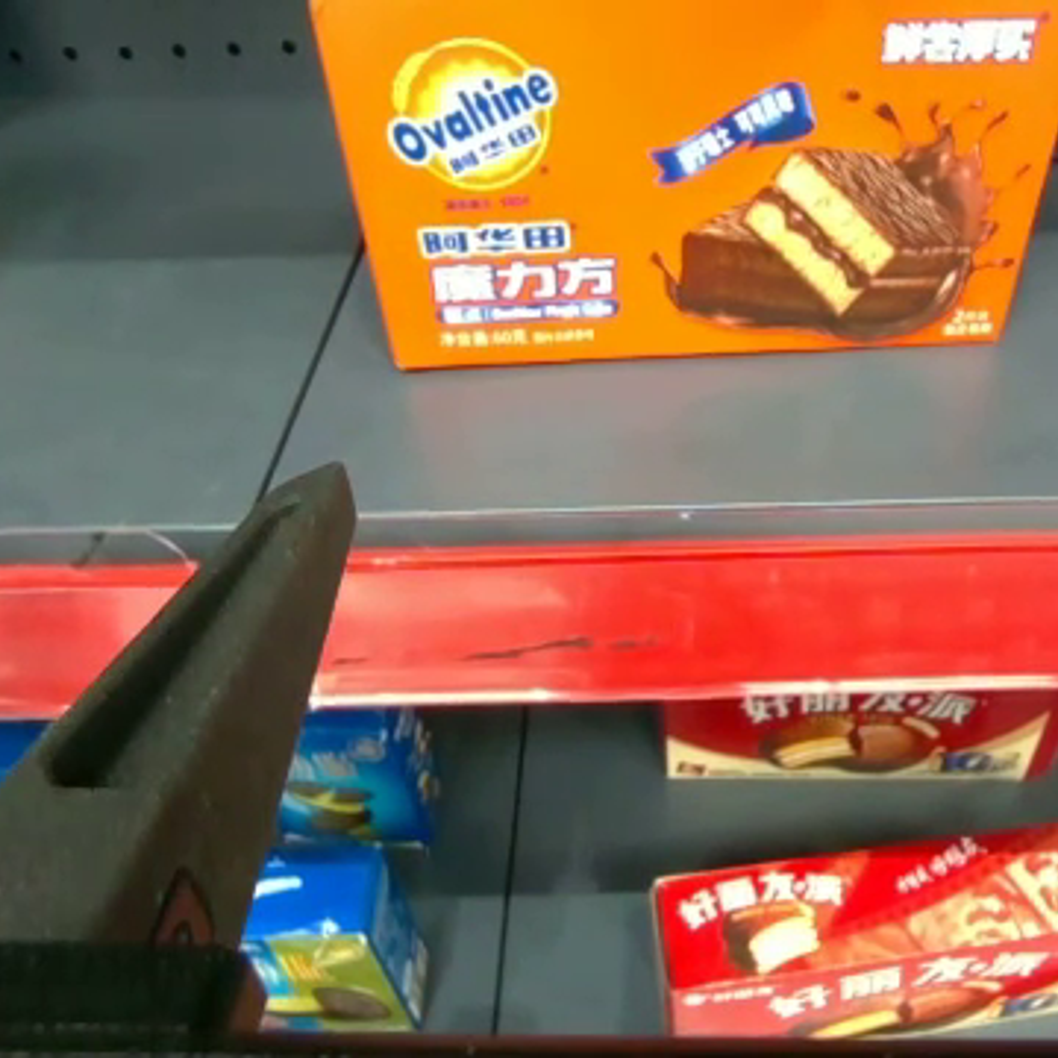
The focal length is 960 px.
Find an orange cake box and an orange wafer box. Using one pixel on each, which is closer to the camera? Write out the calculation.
Orange cake box: pixel (686, 177), depth ≈ 24.3 cm
Orange wafer box: pixel (947, 936), depth ≈ 46.8 cm
Compare the depths: 24.3 < 46.8
Closer to the camera: orange cake box
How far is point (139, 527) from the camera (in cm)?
23.6
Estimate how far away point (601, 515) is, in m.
0.236
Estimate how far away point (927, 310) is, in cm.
27.3
